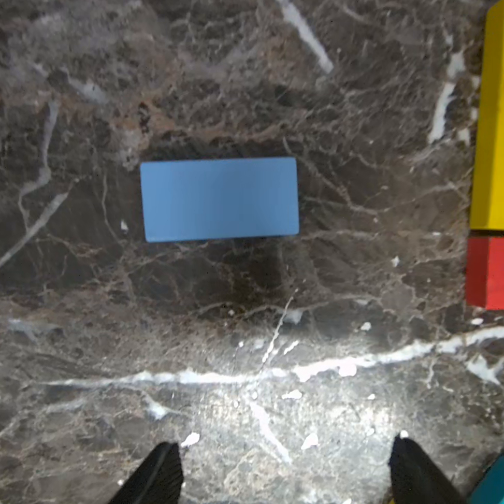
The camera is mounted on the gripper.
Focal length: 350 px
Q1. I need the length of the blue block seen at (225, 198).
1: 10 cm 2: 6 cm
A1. 2

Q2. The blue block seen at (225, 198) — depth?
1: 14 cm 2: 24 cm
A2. 1

